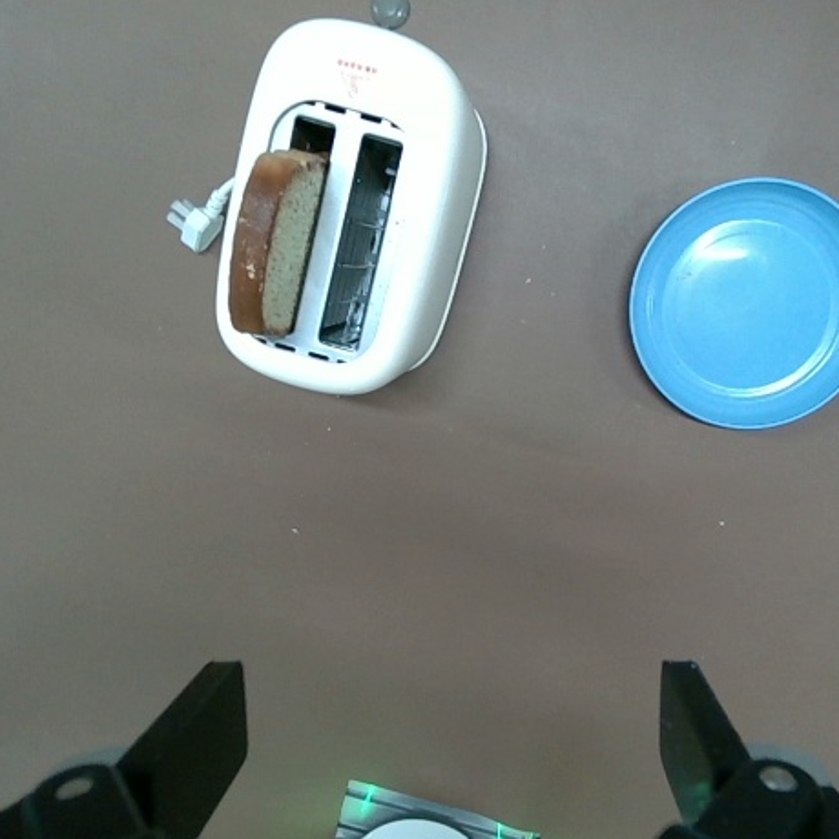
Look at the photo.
Find the gripper displacement, left-right and up-down in the camera view, that aligns it with the white toaster. Reply in plain English. -> Lining up the fingers on the white toaster means moving them 29 millimeters left and 175 millimeters up.
How far ahead of the fingertips, along the gripper's axis, is the white toaster? Reply in plain English. -> The gripper's remaining advance to be level with the white toaster is 272 millimeters.
